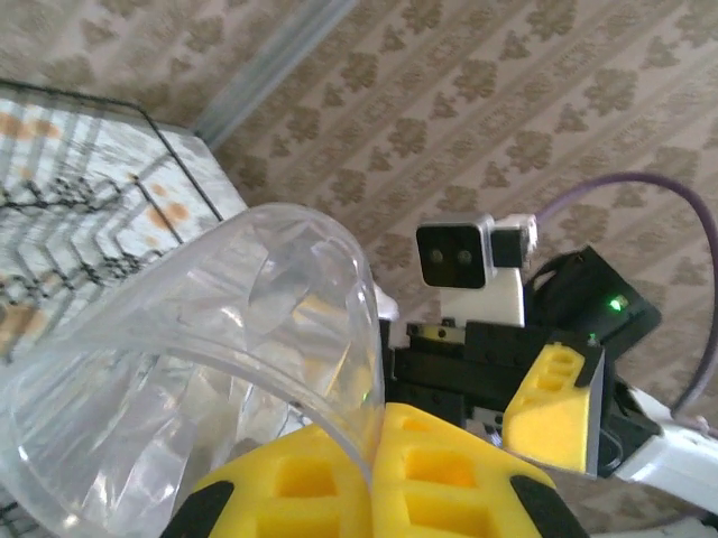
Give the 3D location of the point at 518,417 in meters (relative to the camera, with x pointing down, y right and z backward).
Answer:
(0.058, 0.061, -0.170)

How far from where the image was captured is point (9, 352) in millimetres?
342

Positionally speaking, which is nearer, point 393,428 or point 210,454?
point 393,428

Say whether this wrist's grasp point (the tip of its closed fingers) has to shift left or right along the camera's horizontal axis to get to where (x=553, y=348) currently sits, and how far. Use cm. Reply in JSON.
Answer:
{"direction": "right", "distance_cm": 9.1}

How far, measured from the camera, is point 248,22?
680 mm

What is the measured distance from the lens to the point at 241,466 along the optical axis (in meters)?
0.068

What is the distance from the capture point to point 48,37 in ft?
1.651

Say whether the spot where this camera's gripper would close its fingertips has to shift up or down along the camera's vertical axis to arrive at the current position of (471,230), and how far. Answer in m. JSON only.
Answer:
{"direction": "up", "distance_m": 0.056}

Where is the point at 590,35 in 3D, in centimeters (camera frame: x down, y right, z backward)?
(-33.9, 32.9, -62.4)

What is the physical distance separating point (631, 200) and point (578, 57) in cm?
22.3

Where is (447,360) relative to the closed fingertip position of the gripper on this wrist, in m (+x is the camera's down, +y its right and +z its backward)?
(0.021, 0.050, -0.173)

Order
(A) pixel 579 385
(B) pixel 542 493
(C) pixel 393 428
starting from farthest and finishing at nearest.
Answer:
(A) pixel 579 385
(C) pixel 393 428
(B) pixel 542 493

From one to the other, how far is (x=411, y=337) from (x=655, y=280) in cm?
54.1

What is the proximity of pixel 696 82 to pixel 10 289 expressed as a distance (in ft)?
2.749

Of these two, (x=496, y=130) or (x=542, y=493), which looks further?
(x=496, y=130)

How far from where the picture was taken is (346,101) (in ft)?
2.475

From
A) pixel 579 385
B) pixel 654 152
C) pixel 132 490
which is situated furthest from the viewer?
pixel 654 152

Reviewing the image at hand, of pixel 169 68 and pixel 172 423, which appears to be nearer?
pixel 172 423

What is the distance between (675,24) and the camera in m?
0.591

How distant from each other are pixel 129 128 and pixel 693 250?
84.5 centimetres

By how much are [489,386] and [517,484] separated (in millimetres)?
198

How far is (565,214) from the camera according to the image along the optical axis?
26.55 inches

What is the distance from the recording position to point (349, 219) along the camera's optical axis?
0.783 meters

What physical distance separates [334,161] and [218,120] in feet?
0.797

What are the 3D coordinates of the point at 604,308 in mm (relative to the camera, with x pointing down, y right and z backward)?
(26, 158, -285)

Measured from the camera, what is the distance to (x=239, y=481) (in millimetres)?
64

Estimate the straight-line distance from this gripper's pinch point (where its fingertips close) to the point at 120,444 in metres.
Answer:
0.060
